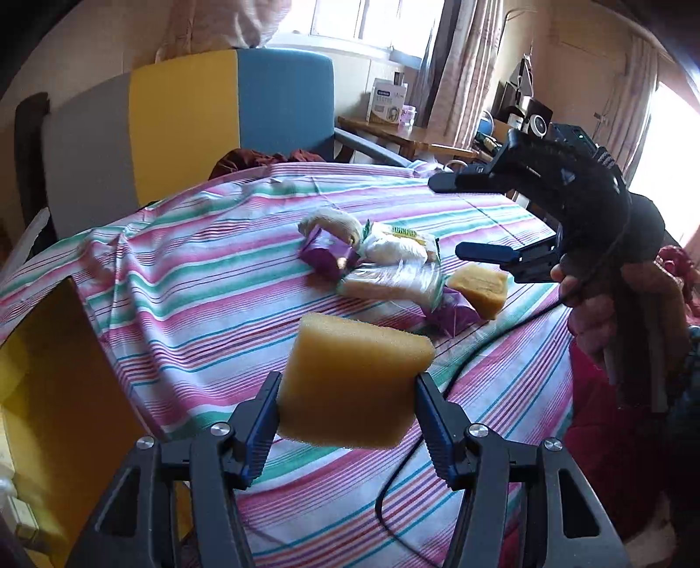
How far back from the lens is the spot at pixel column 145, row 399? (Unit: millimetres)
160
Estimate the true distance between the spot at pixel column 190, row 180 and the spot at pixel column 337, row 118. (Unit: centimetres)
81.0
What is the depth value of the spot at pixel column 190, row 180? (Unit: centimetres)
71.0
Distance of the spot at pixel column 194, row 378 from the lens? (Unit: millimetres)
180
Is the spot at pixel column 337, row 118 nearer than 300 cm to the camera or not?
Yes.
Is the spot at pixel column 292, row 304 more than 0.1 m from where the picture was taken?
Yes.
